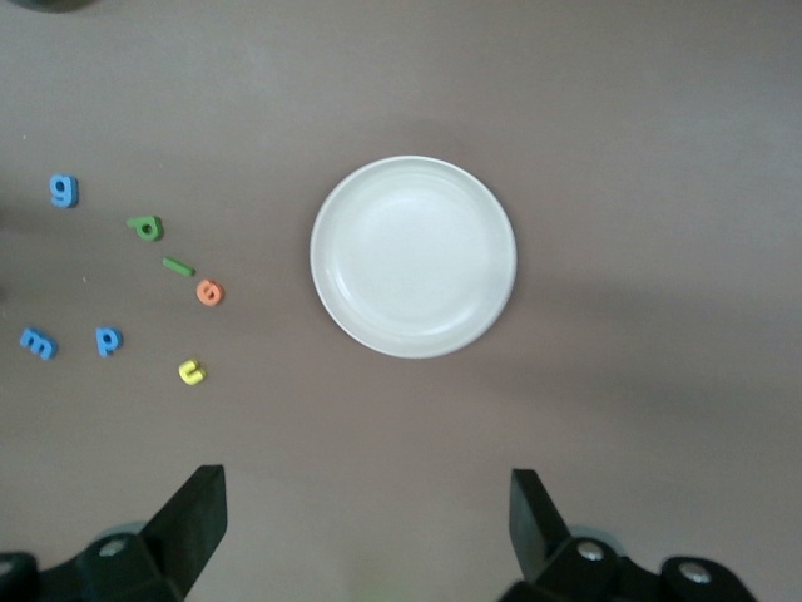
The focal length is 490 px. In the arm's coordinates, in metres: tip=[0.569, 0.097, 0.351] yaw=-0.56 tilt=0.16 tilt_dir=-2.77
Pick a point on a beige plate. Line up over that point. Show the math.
Beige plate: at (414, 258)
Going straight down, the gripper lands at: (422, 280)
Error right in the picture ≈ -0.008 m
Error up in the picture ≈ 0.021 m
Picture right, in the arm's axes = (cos(yaw), sin(yaw)) = (cos(-0.56), sin(-0.56)) = (0.847, -0.531)
Picture up, in the arm's axes = (-sin(yaw), cos(yaw)) = (0.531, 0.847)
Move = error right * picture right + error up * picture up = -0.008 * (0.847, -0.531) + 0.021 * (0.531, 0.847) = (0.004, 0.022) m
Target = tip + move = (0.569, 0.097) + (0.004, 0.022) = (0.573, 0.119) m
Length of the move = sqrt(0.004^2 + 0.022^2) = 0.022 m
Lined up to begin with (within 0.02 m)? 0.022 >= 0.02, so no
